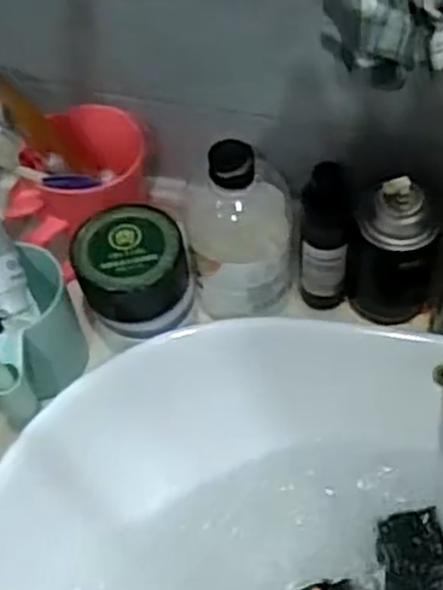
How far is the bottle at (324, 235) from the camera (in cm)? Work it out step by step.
Endpoints: (326, 160), (322, 310)
Real size: about 11.1 cm
Size in the image = sqrt((326 - 322)^2 + (310 - 160)^2) = 150 px
Focal length: about 820 px
Distance = focal length * real size / size in the image = 820 * 11.1 / 150 = 60.7 cm
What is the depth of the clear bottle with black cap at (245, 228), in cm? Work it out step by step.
Endpoints: (236, 138), (236, 317)
Real size: about 13.0 cm
Size in the image = 317 - 138 = 179 px
Distance = focal length * real size / size in the image = 820 * 13.0 / 179 = 59.6 cm
